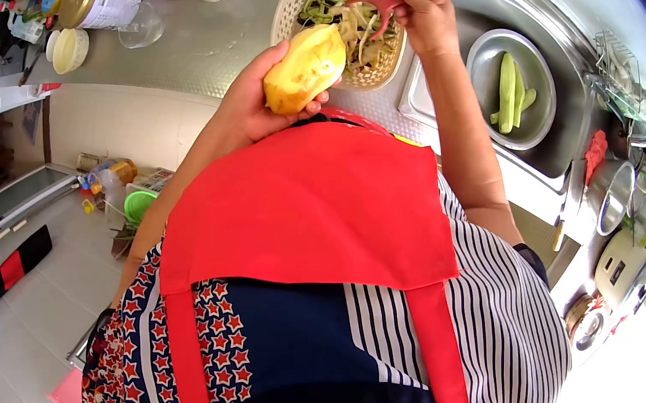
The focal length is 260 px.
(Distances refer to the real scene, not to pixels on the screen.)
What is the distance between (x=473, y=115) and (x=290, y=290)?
29.2cm

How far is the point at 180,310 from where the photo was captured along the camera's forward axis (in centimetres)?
13.1

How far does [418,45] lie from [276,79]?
0.592 ft

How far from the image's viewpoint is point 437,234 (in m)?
0.149

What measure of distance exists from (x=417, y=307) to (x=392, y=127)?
1.372ft

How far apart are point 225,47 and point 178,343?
0.514 meters

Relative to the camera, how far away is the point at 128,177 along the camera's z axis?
4.436 ft

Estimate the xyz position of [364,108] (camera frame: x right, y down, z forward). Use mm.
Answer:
(80, -178, 474)

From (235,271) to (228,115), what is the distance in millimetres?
184

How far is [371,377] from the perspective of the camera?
0.100 m

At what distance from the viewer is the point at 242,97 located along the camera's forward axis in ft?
0.819

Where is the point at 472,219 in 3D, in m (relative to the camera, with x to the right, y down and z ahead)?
(0.181, 0.019, 0.278)

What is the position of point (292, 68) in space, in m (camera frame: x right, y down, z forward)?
(-0.028, -0.131, 0.232)

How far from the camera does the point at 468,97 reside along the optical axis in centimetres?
26.6

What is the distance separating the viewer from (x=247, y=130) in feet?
0.875

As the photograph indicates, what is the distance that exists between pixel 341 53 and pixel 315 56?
31 millimetres

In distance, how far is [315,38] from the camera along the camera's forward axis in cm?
22.3

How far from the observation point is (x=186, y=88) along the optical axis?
47.1cm
